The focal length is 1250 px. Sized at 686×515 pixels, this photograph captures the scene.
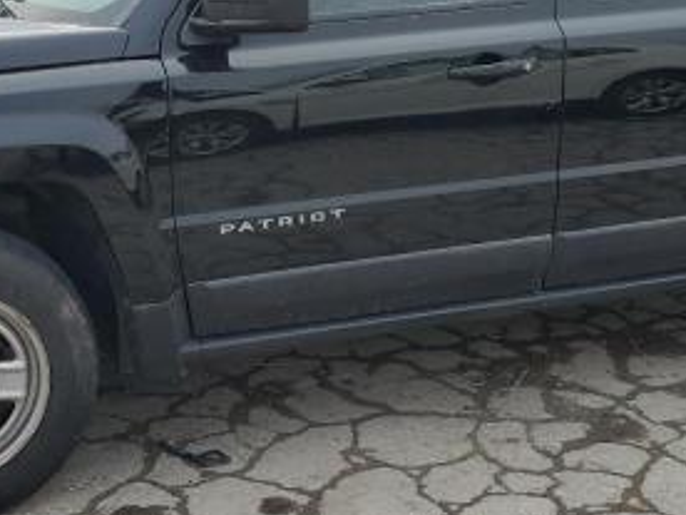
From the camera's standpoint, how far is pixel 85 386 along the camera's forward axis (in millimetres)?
3329

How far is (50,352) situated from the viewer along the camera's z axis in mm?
3262

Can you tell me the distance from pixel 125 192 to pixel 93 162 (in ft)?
0.40

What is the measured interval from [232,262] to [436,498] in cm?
87

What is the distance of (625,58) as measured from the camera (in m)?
3.84

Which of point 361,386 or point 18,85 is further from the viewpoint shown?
point 361,386

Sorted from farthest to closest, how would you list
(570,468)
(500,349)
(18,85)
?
(500,349) → (570,468) → (18,85)

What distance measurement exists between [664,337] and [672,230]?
33.5 inches

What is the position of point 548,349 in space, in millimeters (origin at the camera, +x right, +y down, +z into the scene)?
(749, 332, 4719)

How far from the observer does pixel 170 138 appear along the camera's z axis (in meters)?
3.28

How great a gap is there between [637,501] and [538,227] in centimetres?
84

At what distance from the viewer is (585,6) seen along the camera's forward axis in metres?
3.80

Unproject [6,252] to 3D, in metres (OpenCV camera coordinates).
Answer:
(-0.87, -0.01, 3.18)

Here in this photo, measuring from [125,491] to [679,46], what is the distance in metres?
2.14

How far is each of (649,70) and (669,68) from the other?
0.07 m

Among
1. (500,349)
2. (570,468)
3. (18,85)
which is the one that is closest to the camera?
(18,85)

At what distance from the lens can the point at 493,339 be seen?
4.79 m

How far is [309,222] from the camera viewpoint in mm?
3511

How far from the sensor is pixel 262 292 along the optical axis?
11.6ft

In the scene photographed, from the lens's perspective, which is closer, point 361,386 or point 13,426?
point 13,426

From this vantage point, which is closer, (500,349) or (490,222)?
(490,222)

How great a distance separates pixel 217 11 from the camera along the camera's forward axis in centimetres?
320

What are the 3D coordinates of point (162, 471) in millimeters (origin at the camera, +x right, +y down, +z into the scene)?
(-531, 625, 3712)
